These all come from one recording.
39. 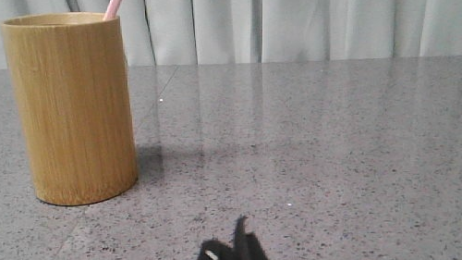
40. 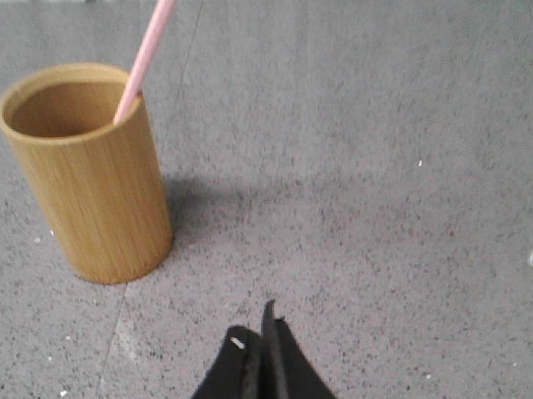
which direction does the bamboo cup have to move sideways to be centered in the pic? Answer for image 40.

right

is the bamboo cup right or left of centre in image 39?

left

